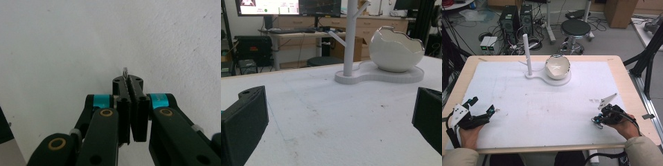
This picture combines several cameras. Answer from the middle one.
Q1. depth of the post seen at <350, 32>
A1. 34 cm

Q2. Say how far the bowl seen at <396, 49> is from the spot at <339, 52>.
A2. 198 cm

Q3. Which is closer to the camera if you compare the spot at <252, 34> and the bowl seen at <396, 49>?
A3. the bowl seen at <396, 49>

Q4. Estimate depth: the spot at <339, 52>.
A4. 232 cm

Q5. Distance from camera to the spot at <402, 55> minus distance to the spot at <409, 96>: what is it?
A5. 6 cm

